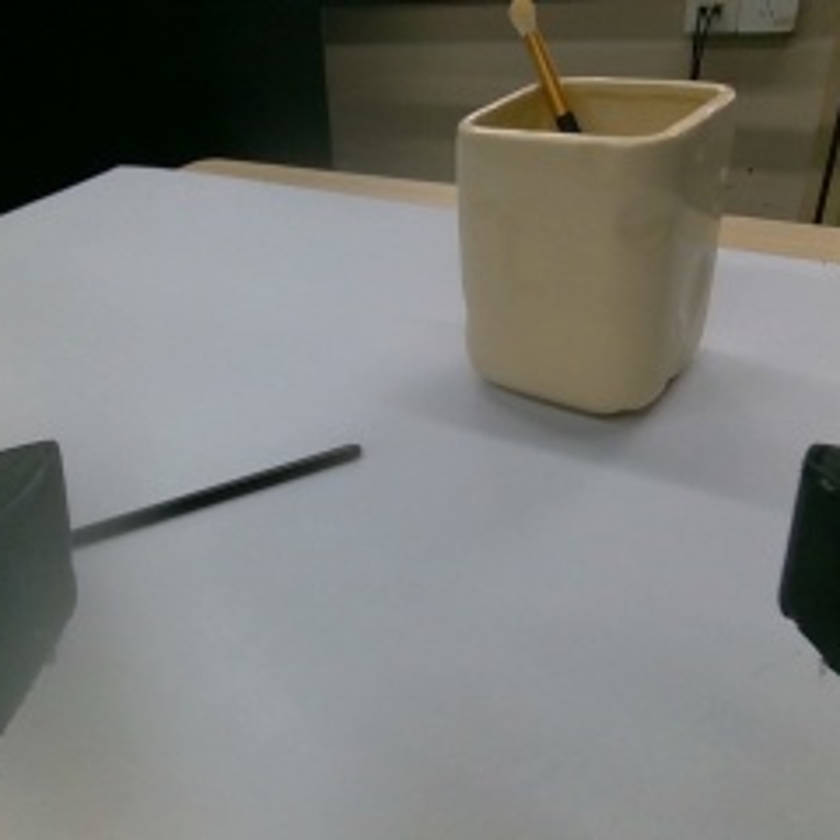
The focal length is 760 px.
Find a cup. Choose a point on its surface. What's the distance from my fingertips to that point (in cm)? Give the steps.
Where the fingertips would meet: at (416, 462), depth: about 11.2 cm
Cup: at (596, 236), depth: about 25.6 cm
Forward = object depth - fingertip depth = 25.6 - 11.2 = 14.4 cm
Right of the fingertips: about 7.2 cm
Down from the fingertips: about -6.8 cm
Straight-line distance = sqrt(forward^2 + right^2 + down^2) = sqrt(14.4^2 + 7.2^2 + (-6.8)^2) = 17.5 cm
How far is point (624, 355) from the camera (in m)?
0.28
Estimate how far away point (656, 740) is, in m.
0.19
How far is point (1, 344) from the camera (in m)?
0.43
